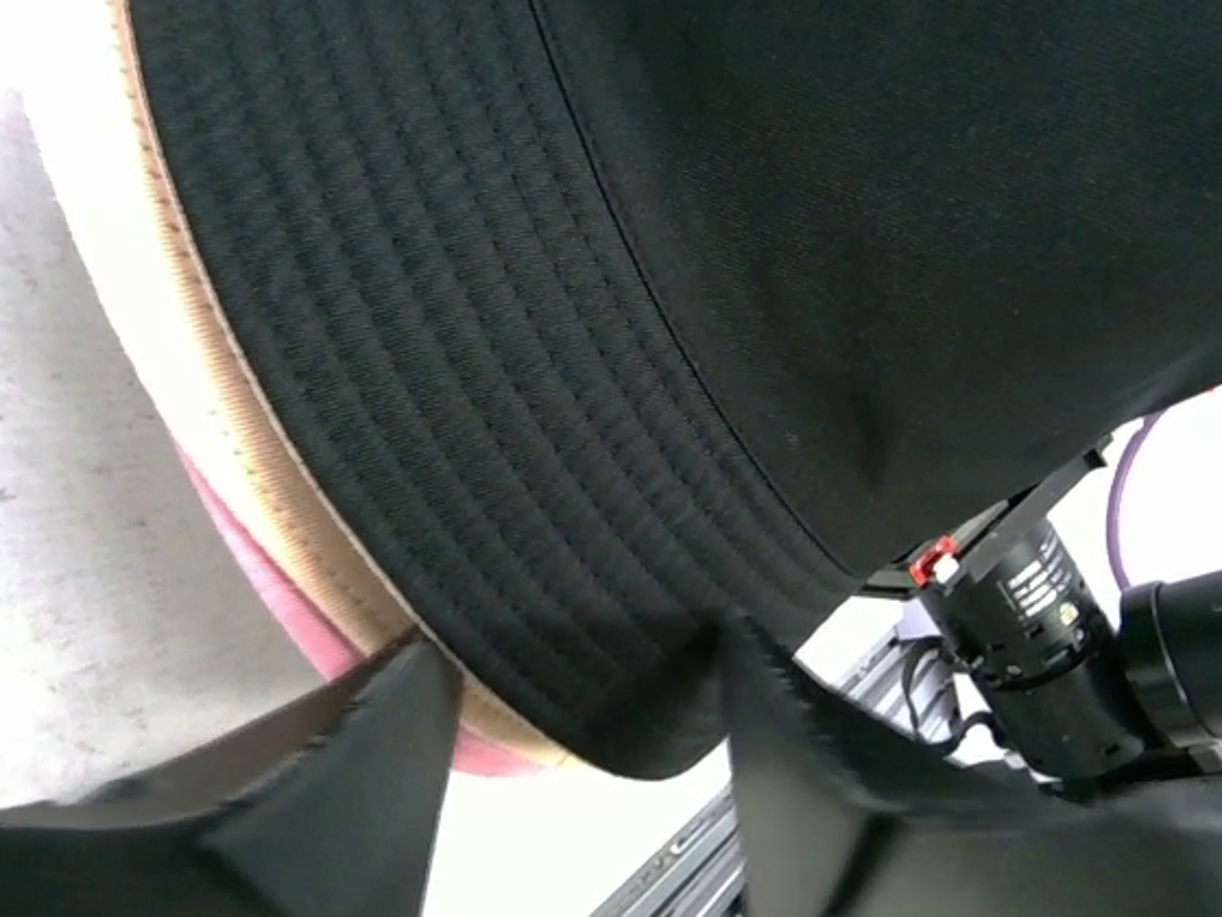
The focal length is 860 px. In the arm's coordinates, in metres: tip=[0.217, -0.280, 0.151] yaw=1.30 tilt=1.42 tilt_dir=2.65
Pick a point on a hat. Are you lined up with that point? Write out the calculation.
Hat: pixel (577, 328)
Spot straight below the gripper: (595, 628)
Error right in the image ≈ -0.031 m
Error up in the image ≈ 0.036 m
Image right, in the arm's axes = (cos(yaw), sin(yaw)) = (cos(1.30), sin(1.30)) = (0.267, 0.964)
Image up, in the arm's axes = (-sin(yaw), cos(yaw)) = (-0.964, 0.267)
Move = error right * image right + error up * image up = -0.031 * (0.267, 0.964) + 0.036 * (-0.964, 0.267) = (-0.043, -0.020) m
Goal = tip + move = (0.217, -0.280) + (-0.043, -0.020) = (0.174, -0.300) m
Length of the move = sqrt((-0.043)^2 + (-0.020)^2) = 0.047 m
Lined up (within 0.02 m)? 0.047 >= 0.02, so no
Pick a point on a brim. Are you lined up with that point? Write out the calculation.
Brim: pixel (433, 324)
Spot straight below the gripper: (595, 628)
Error right in the image ≈ -0.048 m
Error up in the image ≈ 0.031 m
Image right, in the arm's axes = (cos(yaw), sin(yaw)) = (cos(1.30), sin(1.30)) = (0.267, 0.964)
Image up, in the arm's axes = (-sin(yaw), cos(yaw)) = (-0.964, 0.267)
Move = error right * image right + error up * image up = -0.048 * (0.267, 0.964) + 0.031 * (-0.964, 0.267) = (-0.043, -0.038) m
Goal = tip + move = (0.217, -0.280) + (-0.043, -0.038) = (0.174, -0.318) m
Length of the move = sqrt((-0.043)^2 + (-0.038)^2) = 0.057 m
Lined up (within 0.02 m)? 0.057 >= 0.02, so no
